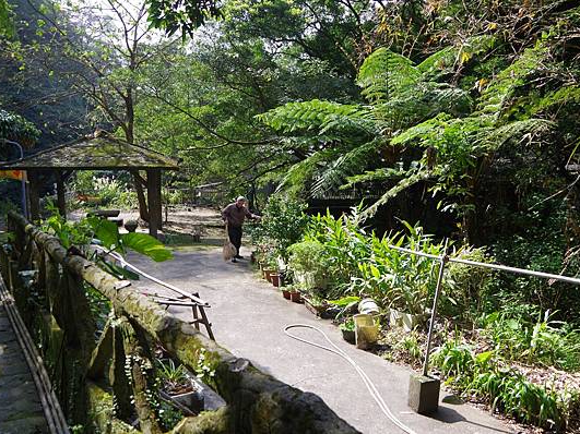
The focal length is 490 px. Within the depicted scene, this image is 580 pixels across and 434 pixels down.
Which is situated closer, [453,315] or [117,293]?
[117,293]

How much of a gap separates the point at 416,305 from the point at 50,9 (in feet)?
53.8

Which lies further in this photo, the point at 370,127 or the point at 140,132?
the point at 140,132

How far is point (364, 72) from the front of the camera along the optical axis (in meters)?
7.90

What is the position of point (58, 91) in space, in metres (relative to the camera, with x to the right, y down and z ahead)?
(-11.44, -6.23, 24.09)

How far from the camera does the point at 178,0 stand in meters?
4.49

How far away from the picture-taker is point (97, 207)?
24130 millimetres

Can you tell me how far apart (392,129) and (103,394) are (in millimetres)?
6730

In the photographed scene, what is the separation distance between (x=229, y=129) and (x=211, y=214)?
1034cm

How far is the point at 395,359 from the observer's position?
5004mm

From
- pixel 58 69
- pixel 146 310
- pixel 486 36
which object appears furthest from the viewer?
pixel 58 69

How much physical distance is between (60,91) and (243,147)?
50.4 ft

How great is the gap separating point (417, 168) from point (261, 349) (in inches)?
153

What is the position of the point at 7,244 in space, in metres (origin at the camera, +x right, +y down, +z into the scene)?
(-3.13, 0.31, 5.38)

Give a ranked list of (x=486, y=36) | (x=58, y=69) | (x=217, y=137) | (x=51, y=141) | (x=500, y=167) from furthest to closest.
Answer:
(x=51, y=141), (x=58, y=69), (x=217, y=137), (x=500, y=167), (x=486, y=36)

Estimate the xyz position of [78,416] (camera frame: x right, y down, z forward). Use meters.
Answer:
(-1.06, 1.00, 2.44)

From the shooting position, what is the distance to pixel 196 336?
1366 mm

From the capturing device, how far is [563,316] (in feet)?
18.2

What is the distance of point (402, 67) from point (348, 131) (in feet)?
4.69

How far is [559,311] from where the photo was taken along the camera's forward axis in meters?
5.36

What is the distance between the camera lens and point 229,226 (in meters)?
10.3

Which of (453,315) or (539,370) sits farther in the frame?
(453,315)

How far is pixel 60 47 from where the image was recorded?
15.7 metres
